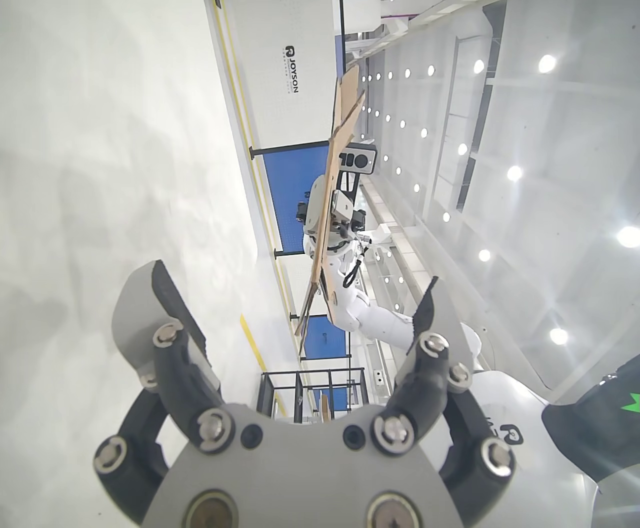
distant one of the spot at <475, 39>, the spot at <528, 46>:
The spot at <475, 39>
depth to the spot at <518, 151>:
12.0 feet
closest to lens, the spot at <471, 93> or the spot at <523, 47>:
The spot at <523, 47>
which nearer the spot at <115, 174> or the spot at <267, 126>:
The spot at <115, 174>
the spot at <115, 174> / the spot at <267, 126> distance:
9.4 feet
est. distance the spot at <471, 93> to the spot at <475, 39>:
3.0 feet
